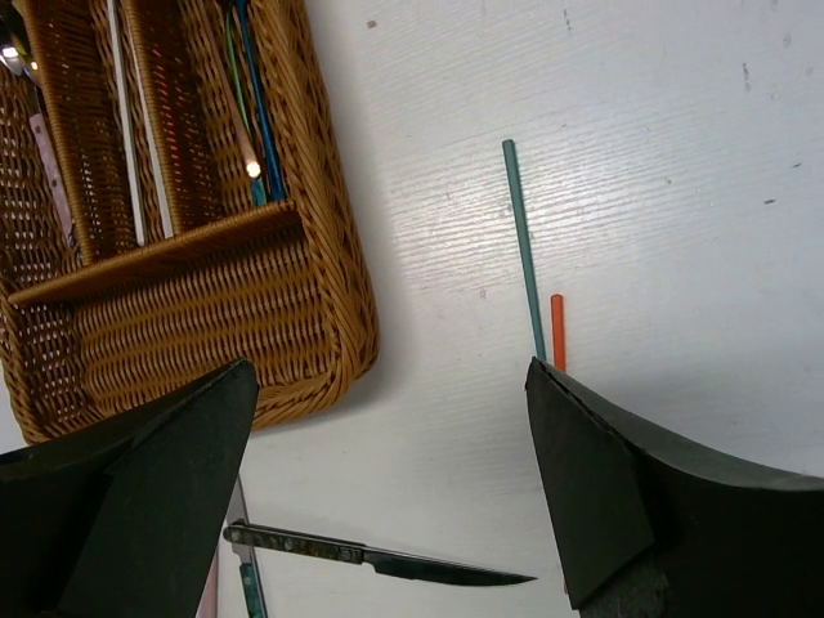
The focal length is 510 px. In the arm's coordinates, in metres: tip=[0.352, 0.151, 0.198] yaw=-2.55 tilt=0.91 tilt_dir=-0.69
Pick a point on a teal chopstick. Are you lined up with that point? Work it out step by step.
Teal chopstick: pixel (520, 232)
Where the gripper would land if lowered straight down: (501, 336)
Gap right in the picture ≈ 0.011 m
Gap up in the picture ≈ 0.065 m
Picture right, in the arm's axes = (cos(yaw), sin(yaw)) = (cos(-2.55), sin(-2.55)) = (-0.830, -0.558)
Picture up, in the arm's axes = (-sin(yaw), cos(yaw)) = (0.558, -0.830)
Move = gap right × picture right + gap up × picture up = 0.011 × (-0.830, -0.558) + 0.065 × (0.558, -0.830) = (0.027, -0.060) m
Target = tip + move = (0.352, 0.151) + (0.027, -0.060) = (0.379, 0.091) m
Length of the move = √(0.027² + (-0.060)²) = 0.066 m
Lined up (within 0.02 m)? 0.066 ≥ 0.02, so no
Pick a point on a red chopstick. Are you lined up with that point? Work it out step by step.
Red chopstick: pixel (558, 332)
Where the gripper would land if lowered straight down: (501, 336)
Gap right in the picture ≈ 0.035 m
Gap up in the picture ≈ 0.003 m
Picture right, in the arm's axes = (cos(yaw), sin(yaw)) = (cos(-2.55), sin(-2.55)) = (-0.830, -0.558)
Picture up, in the arm's axes = (-sin(yaw), cos(yaw)) = (0.558, -0.830)
Move = gap right × picture right + gap up × picture up = 0.035 × (-0.830, -0.558) + 0.003 × (0.558, -0.830) = (-0.027, -0.022) m
Target = tip + move = (0.352, 0.151) + (-0.027, -0.022) = (0.325, 0.129) m
Length of the move = √((-0.027)² + (-0.022)²) = 0.035 m
Lined up (within 0.02 m)? 0.035 ≥ 0.02, so no
